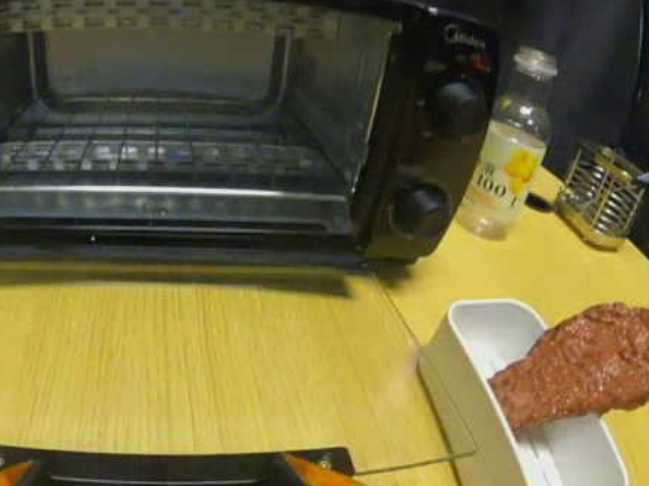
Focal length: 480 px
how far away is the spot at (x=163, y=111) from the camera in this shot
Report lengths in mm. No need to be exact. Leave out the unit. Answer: 381
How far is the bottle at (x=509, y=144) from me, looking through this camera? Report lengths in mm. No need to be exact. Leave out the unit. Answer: 353
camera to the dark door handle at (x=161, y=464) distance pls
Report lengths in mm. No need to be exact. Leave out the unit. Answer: 135
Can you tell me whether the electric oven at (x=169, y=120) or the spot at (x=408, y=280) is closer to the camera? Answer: spot at (x=408, y=280)
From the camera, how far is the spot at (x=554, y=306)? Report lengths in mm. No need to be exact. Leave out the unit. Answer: 338
